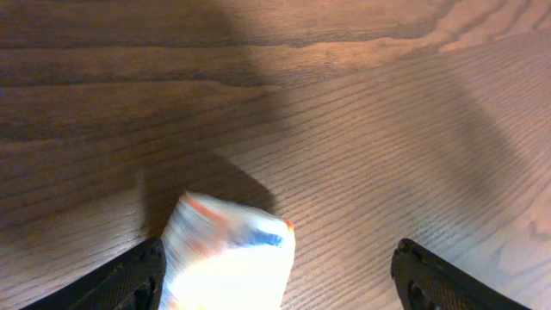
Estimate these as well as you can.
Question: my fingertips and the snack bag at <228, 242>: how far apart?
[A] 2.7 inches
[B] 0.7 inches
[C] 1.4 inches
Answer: [B] 0.7 inches

